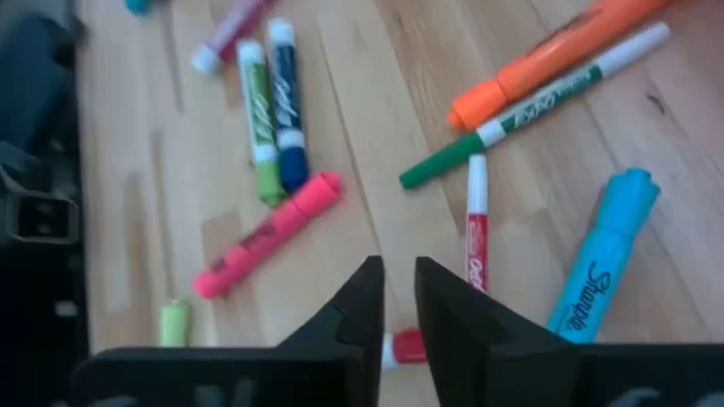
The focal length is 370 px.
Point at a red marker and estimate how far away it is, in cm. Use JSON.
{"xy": [315, 198], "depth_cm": 21.5}
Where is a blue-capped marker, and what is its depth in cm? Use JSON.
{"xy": [631, 190], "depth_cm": 14.7}
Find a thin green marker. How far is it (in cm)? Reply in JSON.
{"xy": [250, 51], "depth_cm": 25.5}
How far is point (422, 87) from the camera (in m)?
0.212
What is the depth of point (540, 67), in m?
0.171
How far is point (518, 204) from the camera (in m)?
0.179
